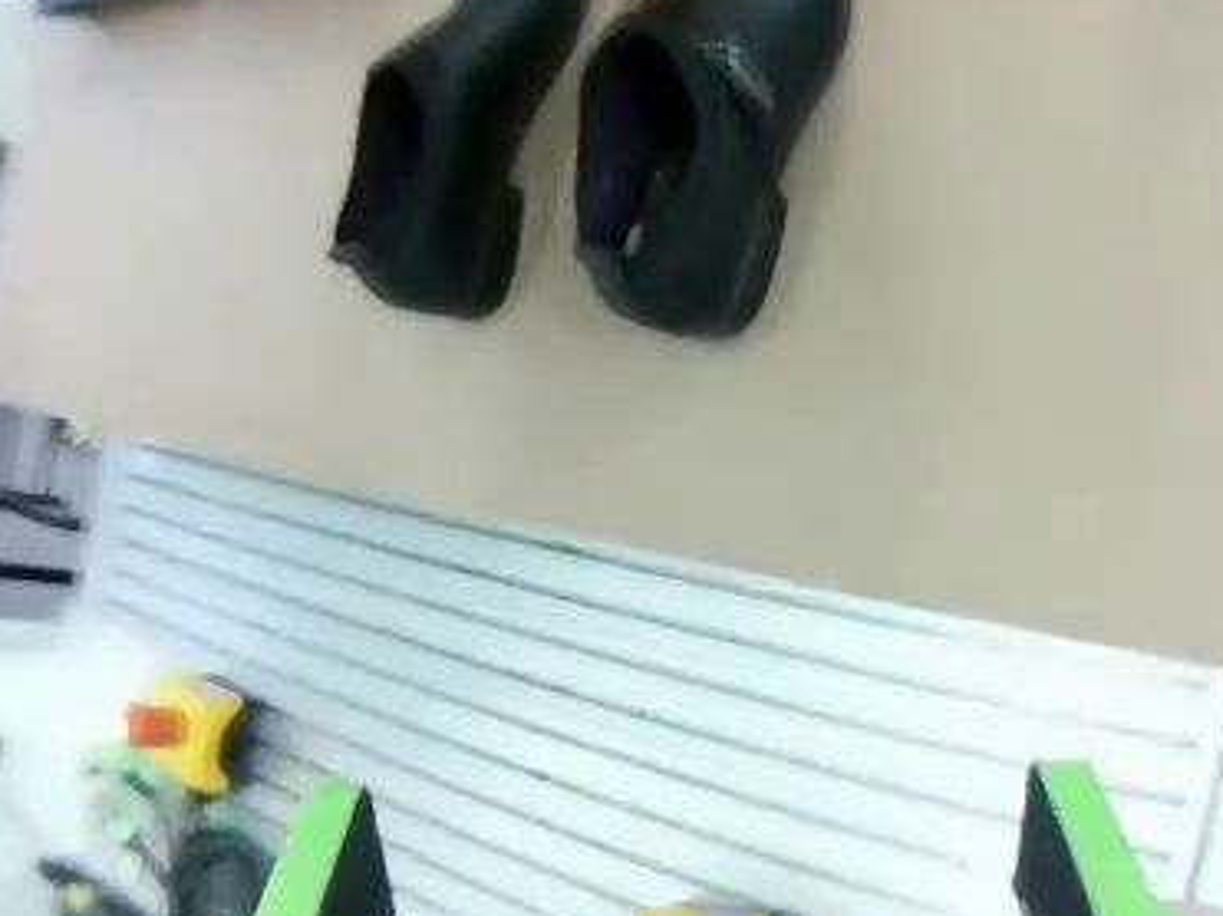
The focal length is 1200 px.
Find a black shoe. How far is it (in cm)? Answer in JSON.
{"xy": [700, 87], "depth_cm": 49.5}
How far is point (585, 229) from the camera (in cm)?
51.0
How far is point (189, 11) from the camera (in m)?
0.871
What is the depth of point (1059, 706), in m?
0.596
